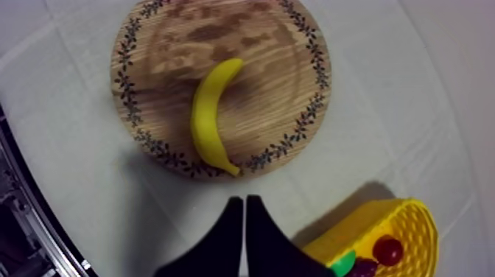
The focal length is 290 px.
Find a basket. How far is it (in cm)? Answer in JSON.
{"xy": [412, 222], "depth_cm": 38.0}
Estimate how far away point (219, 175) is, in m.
0.356
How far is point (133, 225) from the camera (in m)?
0.341
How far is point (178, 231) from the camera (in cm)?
35.5
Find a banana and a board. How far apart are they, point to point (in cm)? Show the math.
Banana: at (208, 121), depth: about 33.0 cm
Board: at (272, 67), depth: about 38.5 cm
Offset across the image: about 11.0 cm
Depth offset = 38.5 - 33.0 = 5.5 cm
Distance = sqrt(offset across the image^2 + depth offset^2) = sqrt(11.0^2 + 5.5^2) = 12.3 cm
